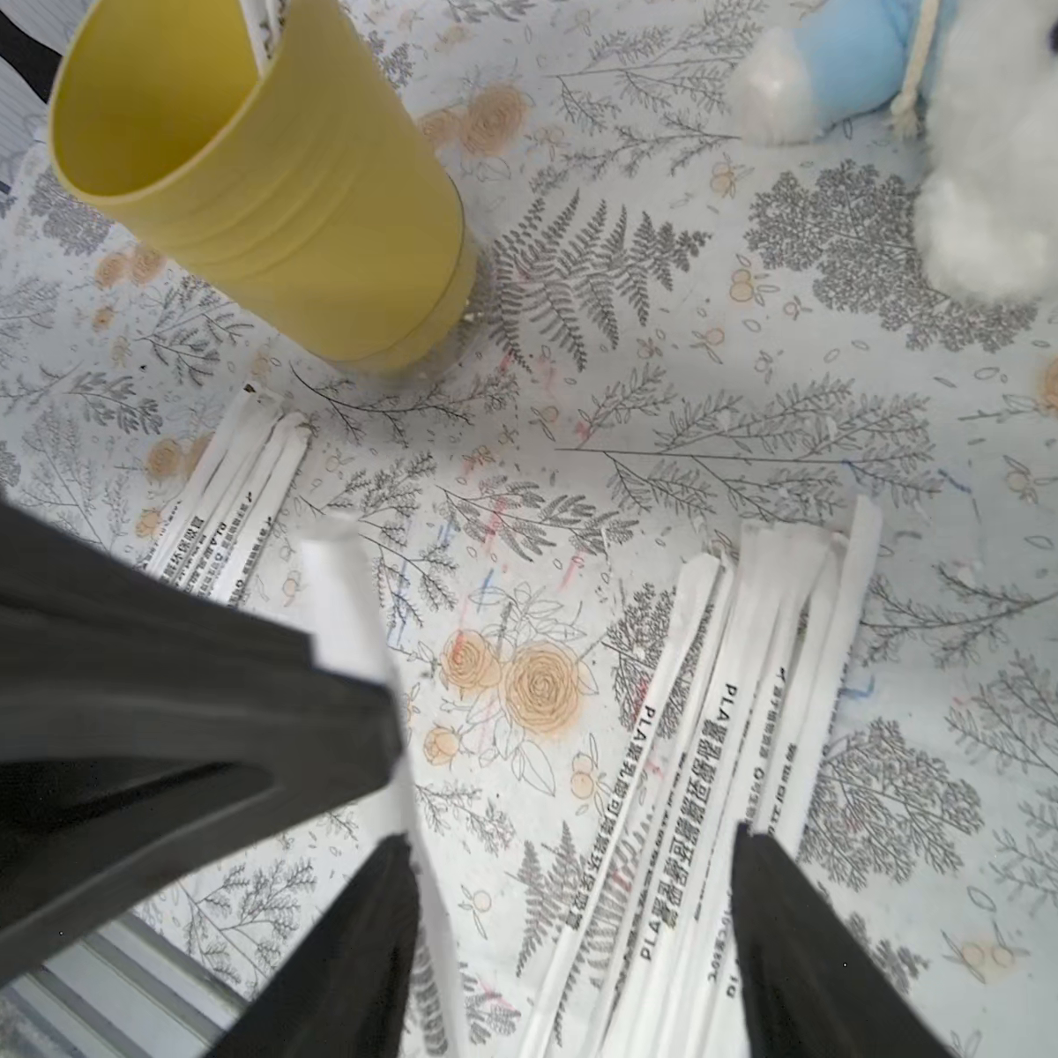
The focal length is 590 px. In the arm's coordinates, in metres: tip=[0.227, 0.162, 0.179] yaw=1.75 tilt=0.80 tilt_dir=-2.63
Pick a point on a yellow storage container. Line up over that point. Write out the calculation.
Yellow storage container: at (269, 185)
Going straight down, the gripper lands at: (701, 775)
Error right in the picture ≈ -0.118 m
Error up in the picture ≈ 0.181 m
Picture right, in the arm's axes = (cos(yaw), sin(yaw)) = (cos(1.75), sin(1.75)) = (-0.178, 0.984)
Picture up, in the arm's axes = (-sin(yaw), cos(yaw)) = (-0.984, -0.178)
Move = error right · picture right + error up · picture up = -0.118 · (-0.178, 0.984) + 0.181 · (-0.984, -0.178) = (-0.157, -0.148) m
Target = tip + move = (0.227, 0.162) + (-0.157, -0.148) = (0.070, 0.014) m
Distance to move = √((-0.157)² + (-0.148)²) = 0.216 m
Lined up already (within 0.02 m)? 0.216 ≥ 0.02, so no
